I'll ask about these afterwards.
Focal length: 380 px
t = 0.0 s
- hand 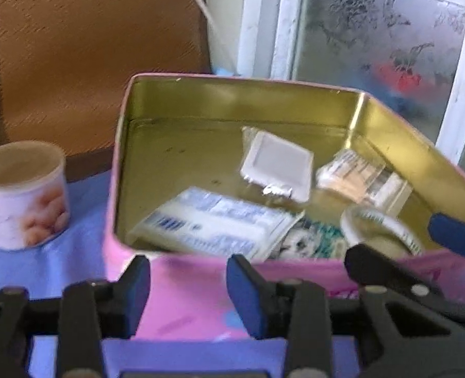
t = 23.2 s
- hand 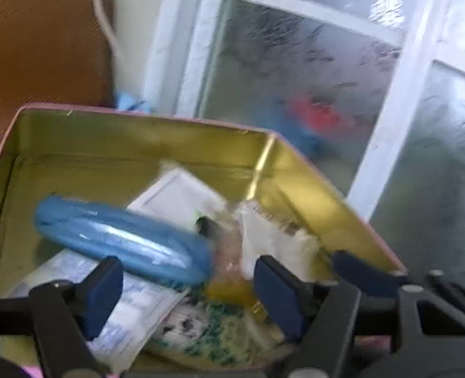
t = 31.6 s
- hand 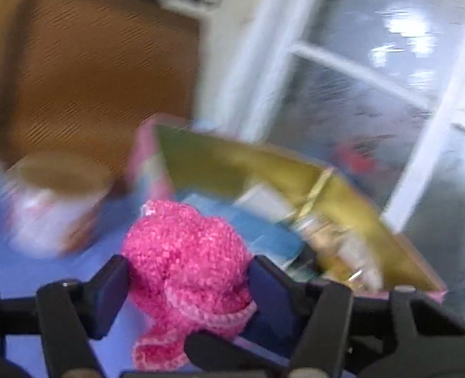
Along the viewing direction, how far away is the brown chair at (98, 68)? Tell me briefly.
49.4 cm from the camera.
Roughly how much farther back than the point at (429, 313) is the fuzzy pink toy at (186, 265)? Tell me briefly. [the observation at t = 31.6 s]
Roughly 5.7 cm farther from the camera.
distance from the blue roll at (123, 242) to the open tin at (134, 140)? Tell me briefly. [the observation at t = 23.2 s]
I get 18.5 cm.
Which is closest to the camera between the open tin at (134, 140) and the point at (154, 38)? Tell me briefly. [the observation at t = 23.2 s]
Looks like the open tin at (134, 140).
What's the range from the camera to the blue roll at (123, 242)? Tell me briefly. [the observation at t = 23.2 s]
I'd say 25.9 cm.
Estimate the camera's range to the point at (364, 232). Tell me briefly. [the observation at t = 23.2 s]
It's roughly 32.7 cm from the lens.
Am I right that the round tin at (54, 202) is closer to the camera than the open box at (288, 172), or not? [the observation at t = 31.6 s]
yes
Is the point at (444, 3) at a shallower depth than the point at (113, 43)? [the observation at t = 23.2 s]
yes
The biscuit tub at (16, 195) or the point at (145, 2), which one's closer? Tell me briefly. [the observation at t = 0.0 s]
The biscuit tub at (16, 195), by the look of it.
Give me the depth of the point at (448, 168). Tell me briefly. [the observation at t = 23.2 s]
Close to 40.5 cm.
